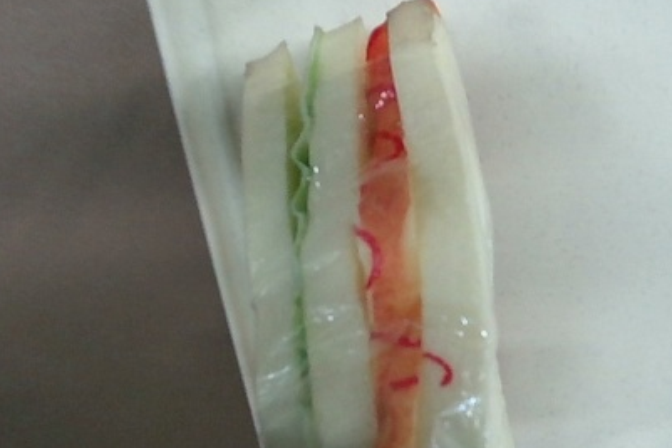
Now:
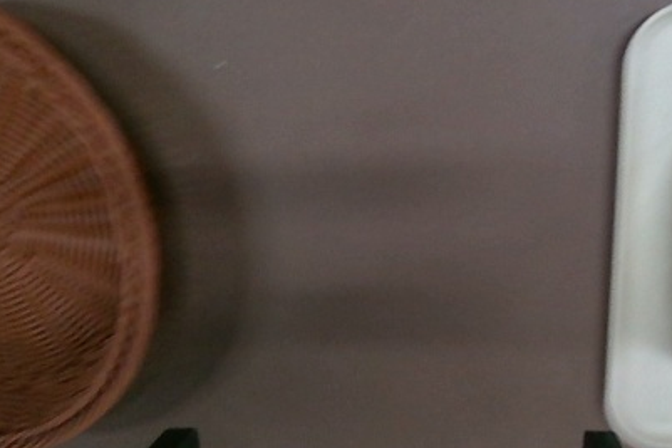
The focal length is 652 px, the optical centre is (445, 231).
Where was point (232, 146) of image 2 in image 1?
out of view
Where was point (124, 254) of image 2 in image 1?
out of view
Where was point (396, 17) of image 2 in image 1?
out of view
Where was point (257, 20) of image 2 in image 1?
out of view
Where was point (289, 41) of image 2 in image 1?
out of view
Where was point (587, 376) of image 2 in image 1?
out of view
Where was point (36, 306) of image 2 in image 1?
out of view
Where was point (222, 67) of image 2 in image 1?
out of view
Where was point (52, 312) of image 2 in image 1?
out of view
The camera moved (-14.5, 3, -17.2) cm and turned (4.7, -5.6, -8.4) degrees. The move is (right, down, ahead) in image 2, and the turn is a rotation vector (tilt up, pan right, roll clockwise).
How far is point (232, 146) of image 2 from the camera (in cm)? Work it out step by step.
Match in image 1: out of view, so can't triangulate
Depth ≈ 40.3 cm
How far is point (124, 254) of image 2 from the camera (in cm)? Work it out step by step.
Match in image 1: out of view, so can't triangulate
Depth ≈ 36.6 cm
